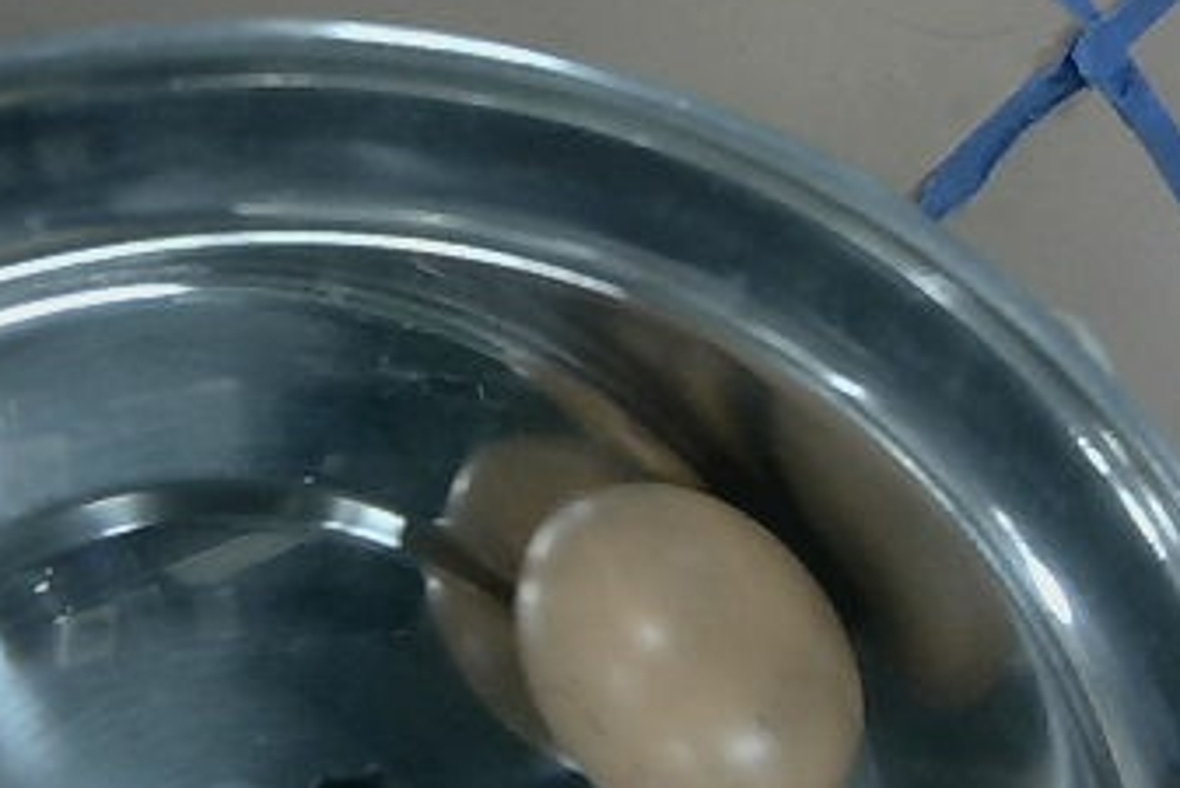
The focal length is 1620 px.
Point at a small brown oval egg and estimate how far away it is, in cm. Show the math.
Position in the image: (691, 670)
Opposite edges: (584, 768), (792, 560)
Size in the image = sqrt((792 - 584)**2 + (768 - 560)**2) = 294 px
Real size ~ 4.1 cm
Depth = focal length * real size / size in the image = 1620 * 4.1 / 294 = 22.6 cm
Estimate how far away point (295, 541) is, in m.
0.235
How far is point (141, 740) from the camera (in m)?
0.230
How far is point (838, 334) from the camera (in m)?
0.181
